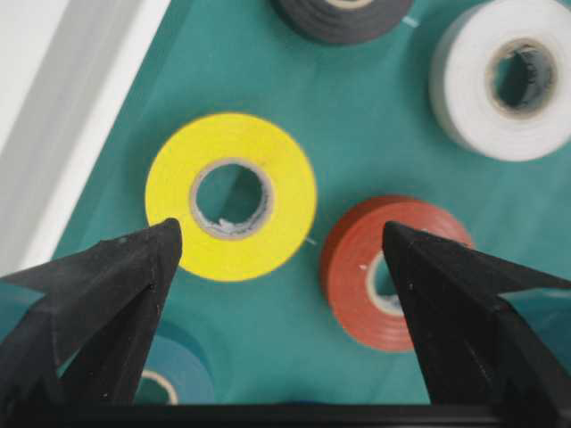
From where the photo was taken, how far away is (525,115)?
266 millimetres

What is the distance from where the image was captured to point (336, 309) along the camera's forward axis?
0.880 ft

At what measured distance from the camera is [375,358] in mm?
298

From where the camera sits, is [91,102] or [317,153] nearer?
[91,102]

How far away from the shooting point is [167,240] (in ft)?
0.47

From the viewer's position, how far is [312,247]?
281 mm

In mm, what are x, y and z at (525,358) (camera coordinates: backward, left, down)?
(-76, -34, 20)

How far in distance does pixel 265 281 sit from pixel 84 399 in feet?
0.56

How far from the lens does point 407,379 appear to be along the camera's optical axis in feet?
1.00

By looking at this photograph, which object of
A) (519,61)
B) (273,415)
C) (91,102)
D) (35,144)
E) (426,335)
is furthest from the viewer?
(519,61)

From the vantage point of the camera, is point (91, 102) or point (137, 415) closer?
point (137, 415)

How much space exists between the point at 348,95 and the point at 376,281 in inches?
3.68

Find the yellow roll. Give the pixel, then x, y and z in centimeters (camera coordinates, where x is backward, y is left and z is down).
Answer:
[232, 197], at (-26.9, 2.1, -0.6)

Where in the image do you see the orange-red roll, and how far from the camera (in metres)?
[379, 271], 0.285 metres

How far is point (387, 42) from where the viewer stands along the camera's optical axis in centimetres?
26.8

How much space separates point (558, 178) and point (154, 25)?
0.712 feet

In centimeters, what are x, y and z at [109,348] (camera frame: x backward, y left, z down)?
(-12.3, 3.6, 3.0)

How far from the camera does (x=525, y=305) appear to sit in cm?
8.5

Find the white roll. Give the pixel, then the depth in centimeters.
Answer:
(504, 80), 28.1 centimeters

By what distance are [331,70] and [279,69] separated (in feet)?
0.08
